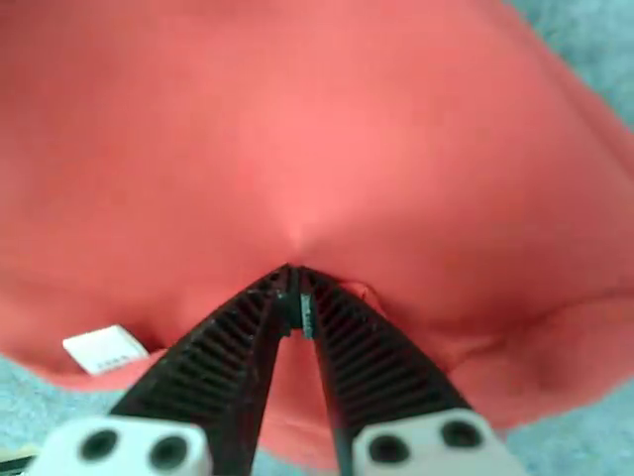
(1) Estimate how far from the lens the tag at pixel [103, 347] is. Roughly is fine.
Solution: 15 cm
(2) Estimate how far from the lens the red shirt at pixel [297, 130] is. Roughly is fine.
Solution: 11 cm
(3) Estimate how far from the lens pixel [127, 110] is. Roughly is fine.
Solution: 11 cm
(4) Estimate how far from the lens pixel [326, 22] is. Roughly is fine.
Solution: 10 cm
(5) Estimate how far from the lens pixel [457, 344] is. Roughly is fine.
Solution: 14 cm
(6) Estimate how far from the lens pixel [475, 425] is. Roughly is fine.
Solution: 8 cm
